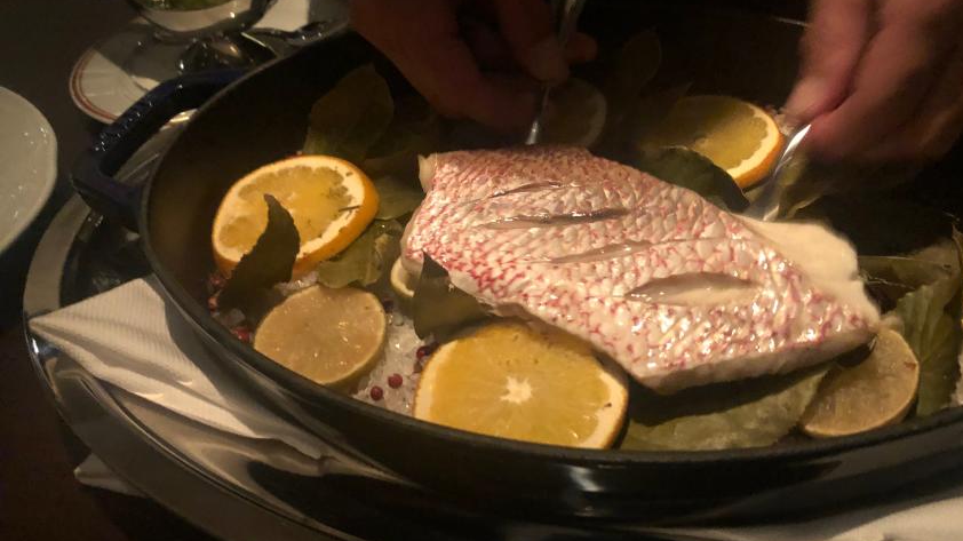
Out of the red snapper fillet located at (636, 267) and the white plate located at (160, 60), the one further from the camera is the white plate.
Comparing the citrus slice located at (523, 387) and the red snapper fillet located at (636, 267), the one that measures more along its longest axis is the red snapper fillet.
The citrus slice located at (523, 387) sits 0.36 m from the camera.
